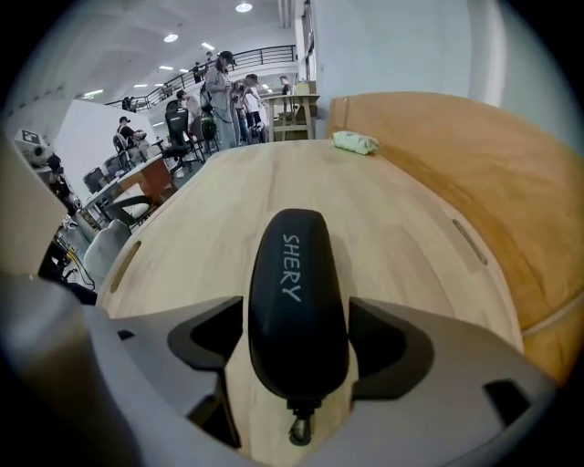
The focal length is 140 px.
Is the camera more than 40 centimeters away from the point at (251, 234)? nope
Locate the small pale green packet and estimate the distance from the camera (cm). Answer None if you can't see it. (356, 143), 41.5 centimeters
